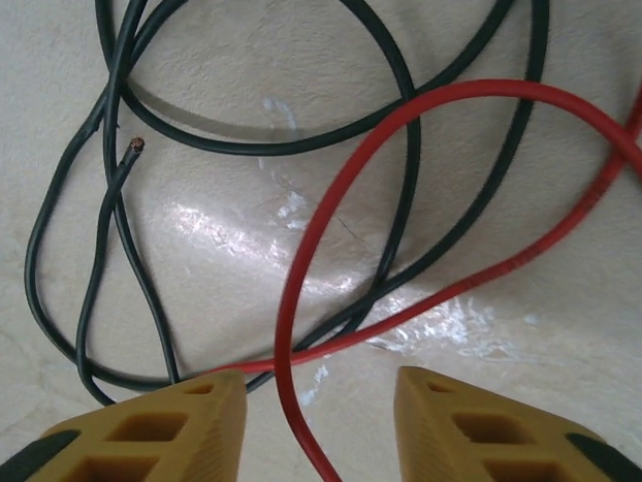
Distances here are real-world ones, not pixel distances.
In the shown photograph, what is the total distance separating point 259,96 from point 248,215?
1.29 inches

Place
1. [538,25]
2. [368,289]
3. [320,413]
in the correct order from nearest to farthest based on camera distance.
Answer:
[538,25]
[368,289]
[320,413]

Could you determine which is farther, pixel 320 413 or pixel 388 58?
pixel 320 413

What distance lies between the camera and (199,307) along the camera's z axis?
5.25 inches

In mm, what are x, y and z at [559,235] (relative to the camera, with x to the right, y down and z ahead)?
(58, -1, 98)

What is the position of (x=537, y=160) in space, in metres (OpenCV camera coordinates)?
(0.051, -0.019, 0.095)

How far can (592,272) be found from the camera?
102mm

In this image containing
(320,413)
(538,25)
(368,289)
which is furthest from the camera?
(320,413)

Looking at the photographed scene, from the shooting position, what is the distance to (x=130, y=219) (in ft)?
0.415

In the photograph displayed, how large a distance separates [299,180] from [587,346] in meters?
0.090

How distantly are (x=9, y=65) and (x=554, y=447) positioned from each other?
0.159 meters

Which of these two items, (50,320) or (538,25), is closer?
(538,25)

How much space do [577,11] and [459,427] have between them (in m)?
0.086

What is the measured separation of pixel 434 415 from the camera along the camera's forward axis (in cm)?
7.0

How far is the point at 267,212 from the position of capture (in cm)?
11.5

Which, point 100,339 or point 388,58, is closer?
point 388,58

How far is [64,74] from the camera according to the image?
11.3cm

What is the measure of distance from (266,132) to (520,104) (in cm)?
6.1

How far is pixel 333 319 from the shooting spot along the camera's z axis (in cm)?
12.1

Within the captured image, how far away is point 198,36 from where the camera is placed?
0.101m

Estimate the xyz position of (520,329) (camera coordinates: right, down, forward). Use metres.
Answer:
(0.055, 0.024, 0.112)

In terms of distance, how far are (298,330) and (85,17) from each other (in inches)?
4.16

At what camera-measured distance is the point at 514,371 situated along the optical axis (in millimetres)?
117
